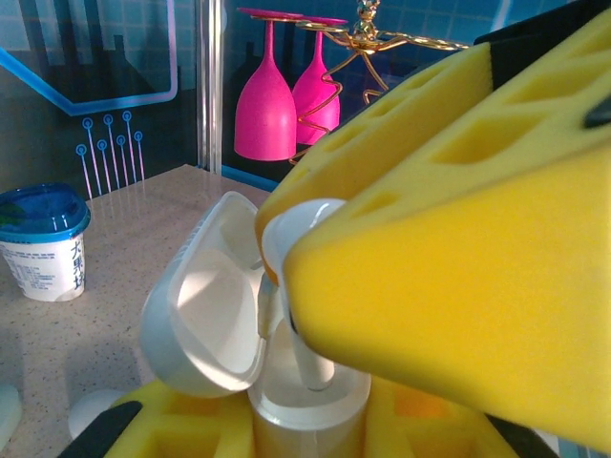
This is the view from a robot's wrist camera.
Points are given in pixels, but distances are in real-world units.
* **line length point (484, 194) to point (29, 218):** 44.0 centimetres
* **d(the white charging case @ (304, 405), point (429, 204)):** 3.9 centimetres
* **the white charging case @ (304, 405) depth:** 5.7 centimetres
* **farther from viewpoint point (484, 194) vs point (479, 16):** Point (479, 16)
